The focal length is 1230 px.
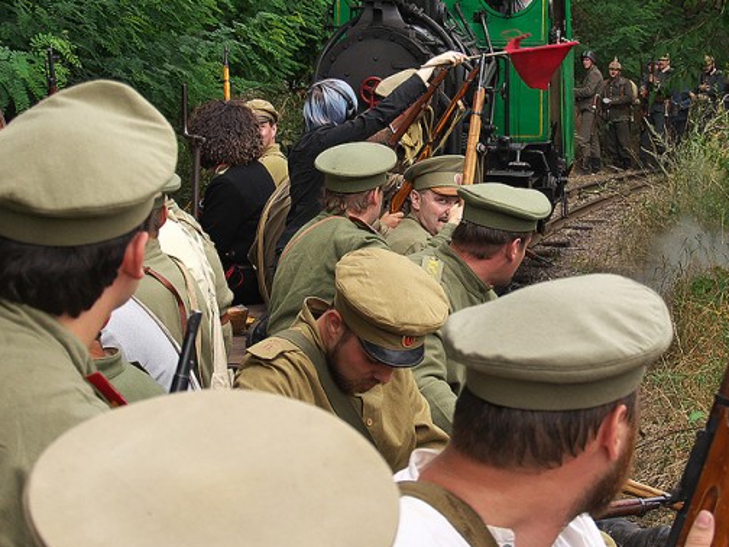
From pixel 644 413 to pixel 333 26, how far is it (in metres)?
5.22

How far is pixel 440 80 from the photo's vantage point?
6.65 meters

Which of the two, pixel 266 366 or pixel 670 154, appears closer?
pixel 266 366

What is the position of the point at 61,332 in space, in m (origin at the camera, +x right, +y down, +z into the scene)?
(-0.47, 0.09, 1.95)

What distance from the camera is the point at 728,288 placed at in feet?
23.5

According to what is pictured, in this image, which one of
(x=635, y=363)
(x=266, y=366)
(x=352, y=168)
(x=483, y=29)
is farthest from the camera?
(x=483, y=29)

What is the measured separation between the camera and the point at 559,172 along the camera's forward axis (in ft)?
37.9

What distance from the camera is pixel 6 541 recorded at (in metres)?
1.77

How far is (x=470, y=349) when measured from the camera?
186 cm

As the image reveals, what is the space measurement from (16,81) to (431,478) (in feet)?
19.7

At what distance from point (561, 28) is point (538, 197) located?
7.37 metres

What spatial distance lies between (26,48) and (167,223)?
4300mm

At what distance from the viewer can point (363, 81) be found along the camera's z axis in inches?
333

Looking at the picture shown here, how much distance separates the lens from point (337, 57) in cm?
883

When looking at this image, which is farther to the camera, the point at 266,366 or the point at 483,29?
the point at 483,29

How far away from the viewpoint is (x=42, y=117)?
200cm

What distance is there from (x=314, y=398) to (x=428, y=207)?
8.68ft

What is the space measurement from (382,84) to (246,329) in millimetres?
2109

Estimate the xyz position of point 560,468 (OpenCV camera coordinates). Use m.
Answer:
(0.30, 0.29, 1.87)

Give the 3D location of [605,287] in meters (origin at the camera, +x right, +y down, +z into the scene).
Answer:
(0.39, 0.02, 1.96)

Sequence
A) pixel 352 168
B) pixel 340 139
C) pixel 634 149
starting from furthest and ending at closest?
pixel 634 149 > pixel 340 139 > pixel 352 168

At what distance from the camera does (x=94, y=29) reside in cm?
859

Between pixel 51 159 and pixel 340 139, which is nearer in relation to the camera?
pixel 51 159
